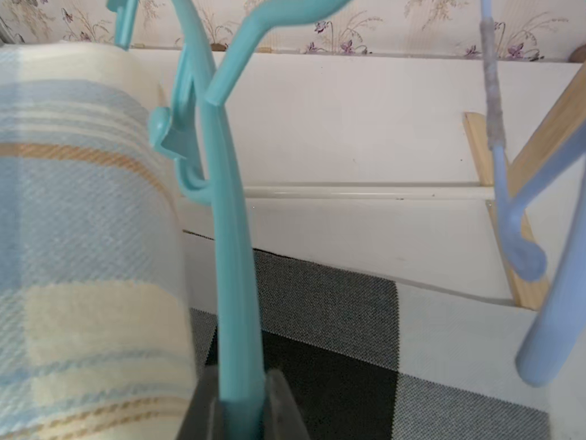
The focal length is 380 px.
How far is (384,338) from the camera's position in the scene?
38.7 centimetres

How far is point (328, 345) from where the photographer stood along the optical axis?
0.383 metres

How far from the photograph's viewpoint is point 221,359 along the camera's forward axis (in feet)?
0.262

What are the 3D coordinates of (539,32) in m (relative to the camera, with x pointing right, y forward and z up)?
(0.330, 0.551, 0.242)

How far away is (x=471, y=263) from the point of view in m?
0.425

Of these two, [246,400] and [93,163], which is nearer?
[246,400]

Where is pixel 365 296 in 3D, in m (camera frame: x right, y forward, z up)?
(0.068, 0.403, -0.068)

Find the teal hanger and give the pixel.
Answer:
[229, 246]

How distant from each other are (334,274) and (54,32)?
65.0cm

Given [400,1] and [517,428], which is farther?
[400,1]

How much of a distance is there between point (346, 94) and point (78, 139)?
0.440 metres

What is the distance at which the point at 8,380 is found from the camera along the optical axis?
104mm

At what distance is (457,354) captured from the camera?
38.2 cm

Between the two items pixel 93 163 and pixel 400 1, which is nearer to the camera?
pixel 93 163

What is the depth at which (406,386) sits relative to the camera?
37.0cm

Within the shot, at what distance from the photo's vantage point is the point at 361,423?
0.356 metres

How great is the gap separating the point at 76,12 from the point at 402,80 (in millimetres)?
551

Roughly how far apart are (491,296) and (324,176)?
7.86 inches
